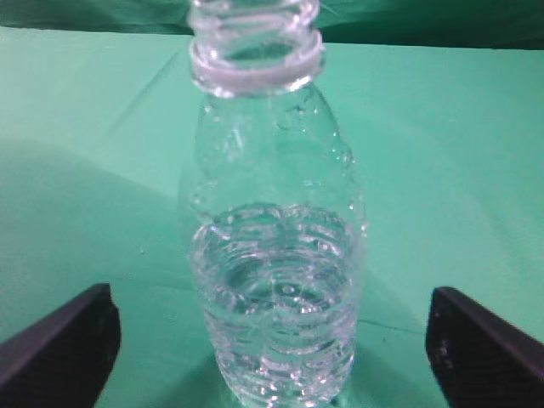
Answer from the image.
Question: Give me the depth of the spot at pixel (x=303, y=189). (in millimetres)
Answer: 300 mm

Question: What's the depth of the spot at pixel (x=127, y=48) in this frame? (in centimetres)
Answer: 51.4 cm

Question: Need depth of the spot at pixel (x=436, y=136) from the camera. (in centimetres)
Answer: 33.2 cm

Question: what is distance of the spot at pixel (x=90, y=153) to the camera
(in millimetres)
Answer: 357 mm

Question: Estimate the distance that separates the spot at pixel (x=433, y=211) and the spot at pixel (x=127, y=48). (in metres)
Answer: 0.415 m

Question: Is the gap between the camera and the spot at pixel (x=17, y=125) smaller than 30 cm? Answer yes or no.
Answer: No

